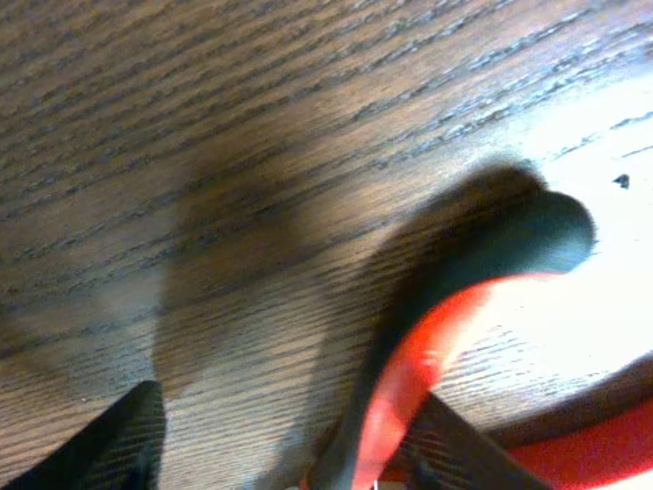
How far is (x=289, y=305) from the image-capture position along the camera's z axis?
0.087 m

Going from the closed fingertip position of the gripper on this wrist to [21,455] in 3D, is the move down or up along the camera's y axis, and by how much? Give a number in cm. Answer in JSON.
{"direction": "down", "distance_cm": 2.1}

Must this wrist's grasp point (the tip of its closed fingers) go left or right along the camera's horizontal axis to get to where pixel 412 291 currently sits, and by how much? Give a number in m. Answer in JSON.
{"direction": "right", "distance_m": 0.026}

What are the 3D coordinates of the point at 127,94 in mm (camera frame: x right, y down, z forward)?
(-32, -24, 68)

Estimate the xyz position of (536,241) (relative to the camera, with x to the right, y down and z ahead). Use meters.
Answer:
(0.034, -0.001, 0.076)

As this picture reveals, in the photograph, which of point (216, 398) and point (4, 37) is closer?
point (4, 37)

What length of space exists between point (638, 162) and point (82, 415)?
0.124 m

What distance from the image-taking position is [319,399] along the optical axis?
0.099 meters

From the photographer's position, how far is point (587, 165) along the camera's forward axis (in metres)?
0.076

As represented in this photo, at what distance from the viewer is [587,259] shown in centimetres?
8.3

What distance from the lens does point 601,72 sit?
70 millimetres

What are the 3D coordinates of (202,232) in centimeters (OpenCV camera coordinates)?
(-2.3, -0.2, 7.9)

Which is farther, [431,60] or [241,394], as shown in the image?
[241,394]

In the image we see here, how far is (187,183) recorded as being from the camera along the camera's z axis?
0.075m

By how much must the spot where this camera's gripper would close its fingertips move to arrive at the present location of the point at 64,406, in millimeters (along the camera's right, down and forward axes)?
(-52, 4, 5)

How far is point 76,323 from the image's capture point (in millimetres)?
88

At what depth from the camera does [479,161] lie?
7.5 centimetres

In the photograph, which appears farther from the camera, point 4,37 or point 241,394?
point 241,394

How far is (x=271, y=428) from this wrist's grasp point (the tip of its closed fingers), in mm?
13

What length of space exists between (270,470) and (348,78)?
0.309ft

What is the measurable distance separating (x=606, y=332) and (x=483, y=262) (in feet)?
0.115

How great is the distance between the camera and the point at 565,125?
0.073 m

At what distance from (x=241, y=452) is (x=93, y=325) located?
4.8 cm

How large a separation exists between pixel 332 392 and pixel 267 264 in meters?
0.035

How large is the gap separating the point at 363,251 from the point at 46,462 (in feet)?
0.195
